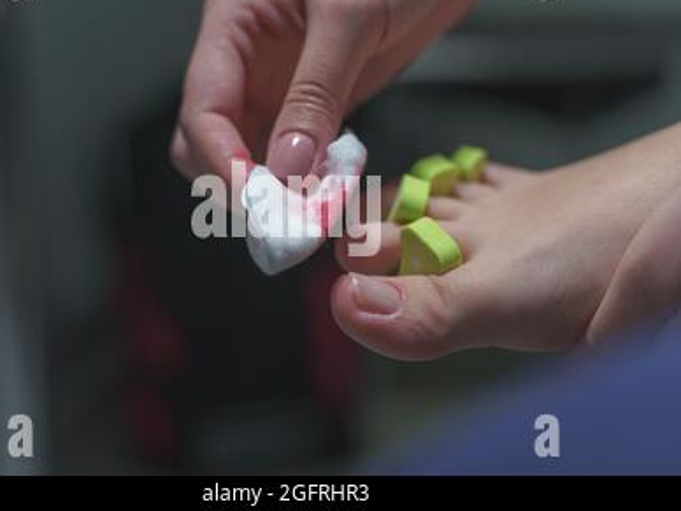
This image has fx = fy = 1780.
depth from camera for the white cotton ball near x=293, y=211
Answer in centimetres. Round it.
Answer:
Somewhere near 48 cm.
